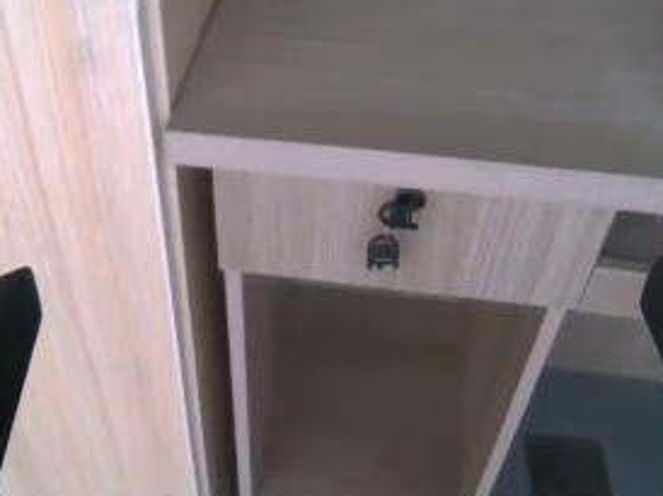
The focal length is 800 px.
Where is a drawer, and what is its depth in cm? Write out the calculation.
Pixel: (497, 248)
Endpoints: (219, 222), (597, 258)
Size in pixels = √((597 − 219)² + (258 − 222)²) = 380 px
Physical size ≈ 29.1 cm
Distance from the camera = focal length × physical size / size in pixels = 800 × 29.1 / 380 = 61.3 cm
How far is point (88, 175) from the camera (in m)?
0.600
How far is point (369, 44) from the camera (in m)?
0.628
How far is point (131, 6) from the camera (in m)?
0.490
